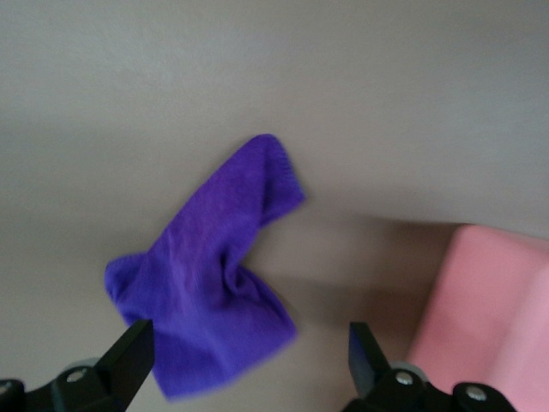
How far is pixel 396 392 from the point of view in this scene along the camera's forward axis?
3.82 inches

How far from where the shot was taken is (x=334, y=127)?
0.25 m

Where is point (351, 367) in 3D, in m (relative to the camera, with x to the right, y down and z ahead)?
(0.032, 0.069, 0.142)

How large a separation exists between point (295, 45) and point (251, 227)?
0.432 feet

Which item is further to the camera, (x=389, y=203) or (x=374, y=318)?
(x=374, y=318)

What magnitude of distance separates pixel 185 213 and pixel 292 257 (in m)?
0.09

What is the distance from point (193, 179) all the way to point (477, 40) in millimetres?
228

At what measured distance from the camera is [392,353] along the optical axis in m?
0.29

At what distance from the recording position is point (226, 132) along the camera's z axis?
248mm

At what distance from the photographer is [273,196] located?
0.802 feet

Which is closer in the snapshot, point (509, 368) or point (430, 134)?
point (509, 368)

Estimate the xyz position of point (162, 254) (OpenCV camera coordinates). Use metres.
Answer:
(-0.087, 0.036, 0.251)

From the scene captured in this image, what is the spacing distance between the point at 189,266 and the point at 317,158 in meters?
0.12

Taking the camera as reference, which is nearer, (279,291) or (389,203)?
(389,203)

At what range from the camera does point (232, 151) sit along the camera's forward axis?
25.2cm

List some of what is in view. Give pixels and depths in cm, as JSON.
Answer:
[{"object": "cloth", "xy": [215, 284], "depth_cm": 23.5}]

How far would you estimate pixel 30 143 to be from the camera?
252 mm

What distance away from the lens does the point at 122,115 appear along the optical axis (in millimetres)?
246
